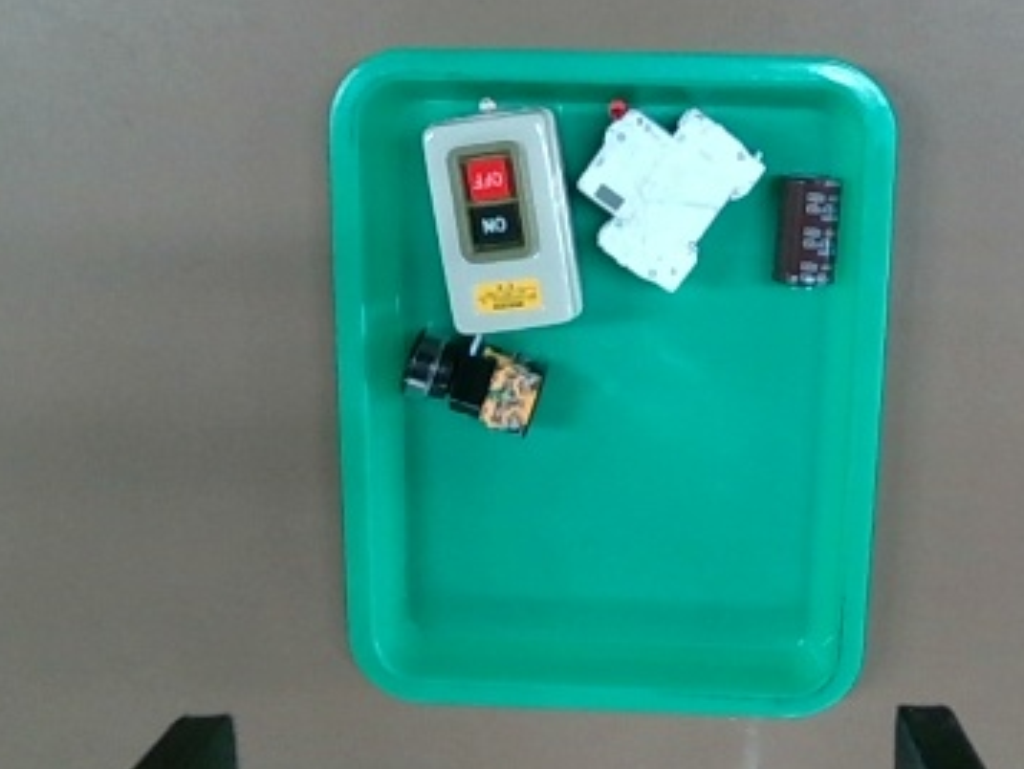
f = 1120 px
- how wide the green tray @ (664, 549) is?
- 0.262 m
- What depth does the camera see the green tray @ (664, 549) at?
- 0.585 m
